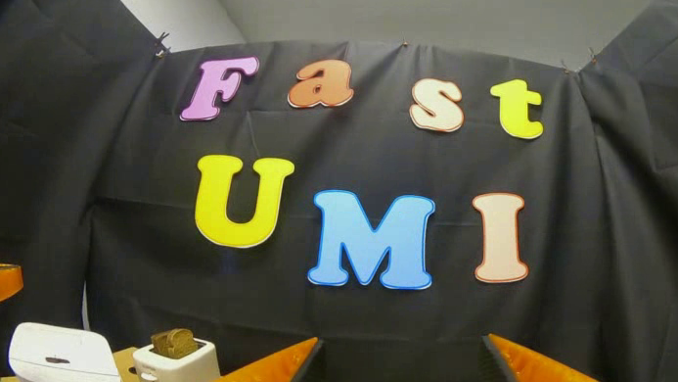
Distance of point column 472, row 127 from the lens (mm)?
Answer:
Roughly 980 millimetres.
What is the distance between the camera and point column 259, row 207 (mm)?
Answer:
Maybe 956 millimetres.
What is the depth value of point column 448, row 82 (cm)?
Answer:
It's about 106.9 centimetres away.
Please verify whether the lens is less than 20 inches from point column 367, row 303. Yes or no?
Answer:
No.
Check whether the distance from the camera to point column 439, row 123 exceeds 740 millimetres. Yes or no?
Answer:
Yes.
